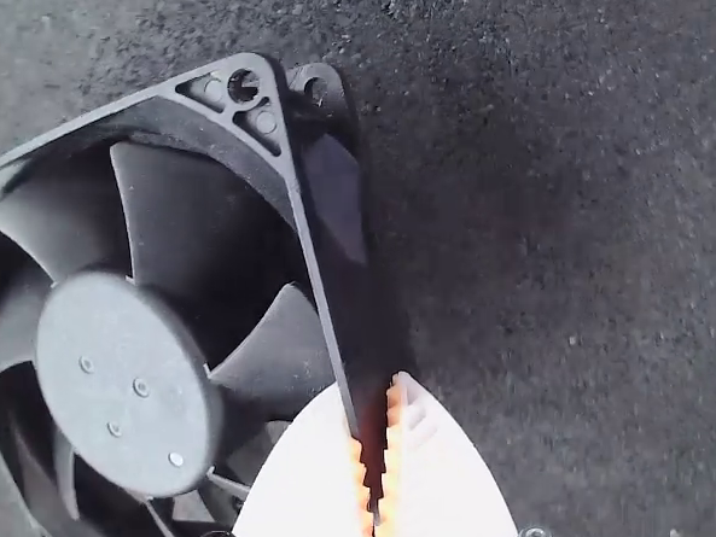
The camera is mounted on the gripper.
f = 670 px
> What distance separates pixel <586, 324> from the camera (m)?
0.142 m
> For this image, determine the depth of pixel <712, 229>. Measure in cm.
12.7 cm
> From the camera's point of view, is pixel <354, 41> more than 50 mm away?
Yes
